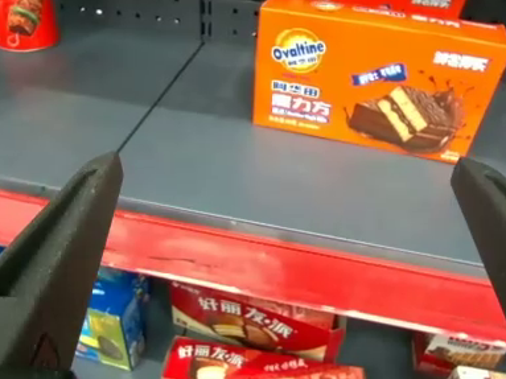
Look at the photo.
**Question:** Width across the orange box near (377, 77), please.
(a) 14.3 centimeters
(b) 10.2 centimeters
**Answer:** (b)

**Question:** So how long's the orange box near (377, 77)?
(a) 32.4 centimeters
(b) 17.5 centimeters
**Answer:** (b)

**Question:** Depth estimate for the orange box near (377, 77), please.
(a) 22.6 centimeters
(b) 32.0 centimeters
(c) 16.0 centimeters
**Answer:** (b)

